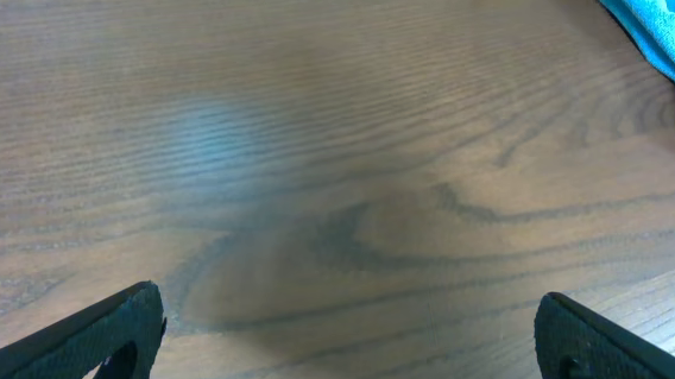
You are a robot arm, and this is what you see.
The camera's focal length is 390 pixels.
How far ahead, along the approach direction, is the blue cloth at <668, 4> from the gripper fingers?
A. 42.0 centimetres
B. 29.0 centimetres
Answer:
B. 29.0 centimetres
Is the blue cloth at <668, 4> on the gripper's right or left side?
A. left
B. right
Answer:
B. right
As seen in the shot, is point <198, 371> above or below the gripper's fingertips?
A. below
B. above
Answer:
A. below
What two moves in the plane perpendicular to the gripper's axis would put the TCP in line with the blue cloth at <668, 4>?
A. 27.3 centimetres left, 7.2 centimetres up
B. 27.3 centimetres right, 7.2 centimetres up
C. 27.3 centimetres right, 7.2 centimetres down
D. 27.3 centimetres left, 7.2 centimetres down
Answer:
B. 27.3 centimetres right, 7.2 centimetres up
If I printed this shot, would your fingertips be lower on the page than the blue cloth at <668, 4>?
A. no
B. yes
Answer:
B. yes
